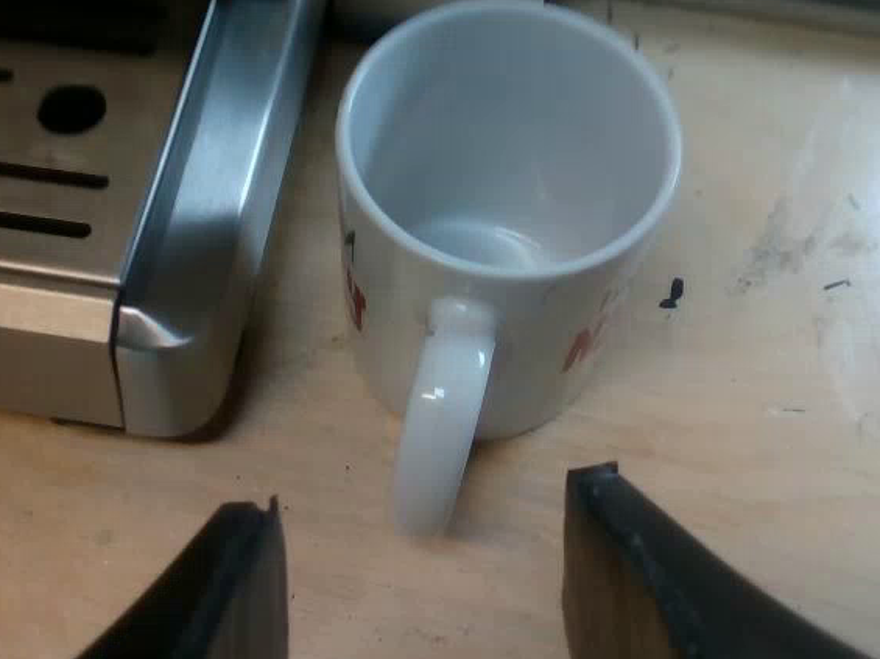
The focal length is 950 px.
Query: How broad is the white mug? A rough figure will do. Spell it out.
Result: seventy-six millimetres
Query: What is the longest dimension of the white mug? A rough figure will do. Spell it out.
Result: one hundred twenty-one millimetres
